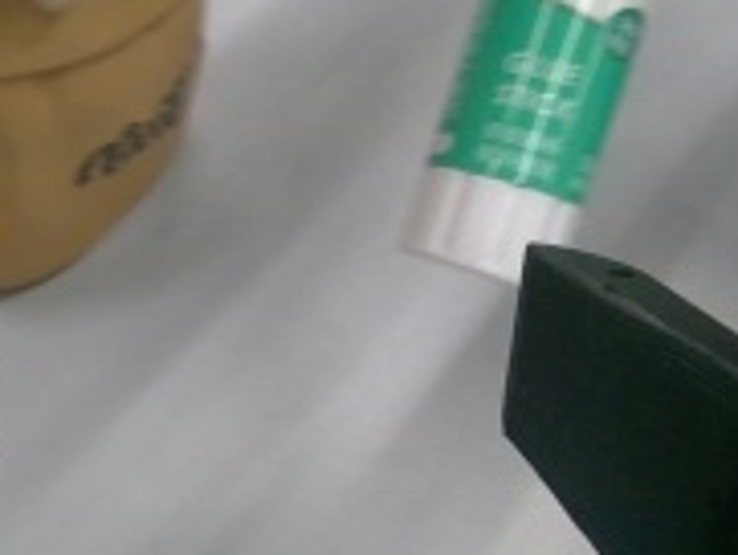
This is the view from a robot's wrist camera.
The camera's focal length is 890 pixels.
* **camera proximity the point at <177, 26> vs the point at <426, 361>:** point at <177, 26>
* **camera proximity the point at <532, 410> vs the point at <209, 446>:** point at <532, 410>
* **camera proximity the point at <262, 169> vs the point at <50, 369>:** point at <50, 369>
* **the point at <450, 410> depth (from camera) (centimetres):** 19.3
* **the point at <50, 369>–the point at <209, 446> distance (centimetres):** 3.6
